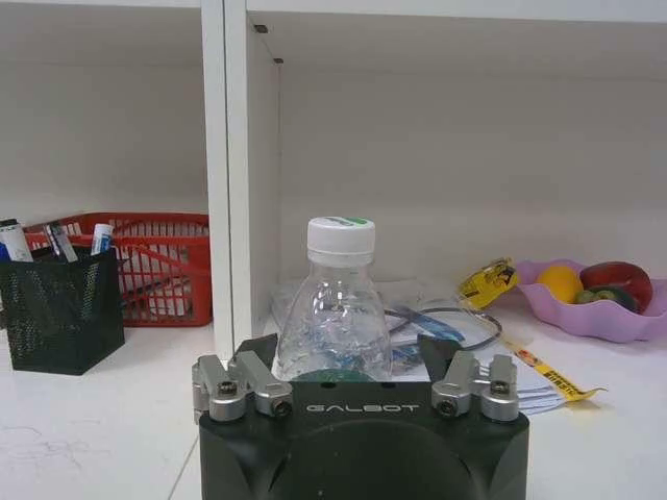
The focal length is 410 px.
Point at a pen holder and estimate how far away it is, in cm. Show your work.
Position in the image: (62, 308)
Edges: (56, 258), (70, 374)
Size in pixels = √((70 − 56)² + (374 − 258)²) = 117 px
Real size ≈ 11.2 cm
Distance from the camera = focal length × real size ÷ size in pixels = 410 × 11.2 ÷ 117 = 39.2 cm
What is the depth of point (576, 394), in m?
0.363
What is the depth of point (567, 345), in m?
0.469
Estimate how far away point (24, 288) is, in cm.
36.6
